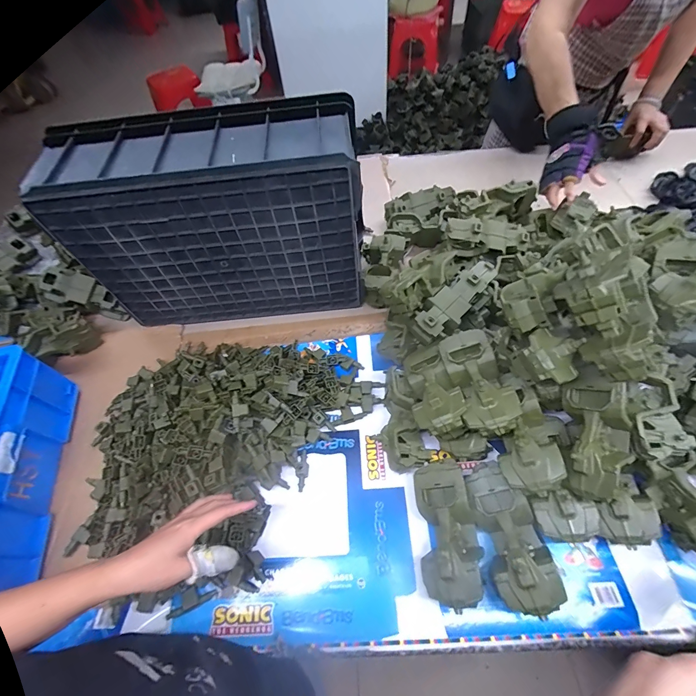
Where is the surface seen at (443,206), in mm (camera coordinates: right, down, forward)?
(245, -364, 877)

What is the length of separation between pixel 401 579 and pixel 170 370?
21.02 inches

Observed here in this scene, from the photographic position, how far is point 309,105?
1.773 feet

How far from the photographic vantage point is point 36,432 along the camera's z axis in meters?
0.58

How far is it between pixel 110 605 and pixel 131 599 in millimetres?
29

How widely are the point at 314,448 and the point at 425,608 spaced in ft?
0.92

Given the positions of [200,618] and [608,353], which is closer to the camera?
[608,353]

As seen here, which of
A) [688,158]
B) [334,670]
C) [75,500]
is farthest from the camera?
[688,158]

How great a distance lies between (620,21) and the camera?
754mm

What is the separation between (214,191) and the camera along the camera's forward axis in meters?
0.50

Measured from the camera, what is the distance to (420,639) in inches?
17.94

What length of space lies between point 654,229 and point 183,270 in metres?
0.88

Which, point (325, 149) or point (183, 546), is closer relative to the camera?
point (183, 546)

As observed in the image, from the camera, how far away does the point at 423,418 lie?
1.642 ft

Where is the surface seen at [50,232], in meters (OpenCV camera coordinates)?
(-0.471, -0.184, 0.541)

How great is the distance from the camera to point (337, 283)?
0.69 meters

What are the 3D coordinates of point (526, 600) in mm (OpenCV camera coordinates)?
(225, 319, 431)

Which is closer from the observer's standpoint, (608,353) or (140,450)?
(608,353)

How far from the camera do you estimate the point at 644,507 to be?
0.46m

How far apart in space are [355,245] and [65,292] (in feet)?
2.09

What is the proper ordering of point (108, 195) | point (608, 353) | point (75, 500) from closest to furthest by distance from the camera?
point (608, 353) < point (108, 195) < point (75, 500)

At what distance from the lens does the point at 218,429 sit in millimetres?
550

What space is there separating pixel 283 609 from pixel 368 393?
1.167ft
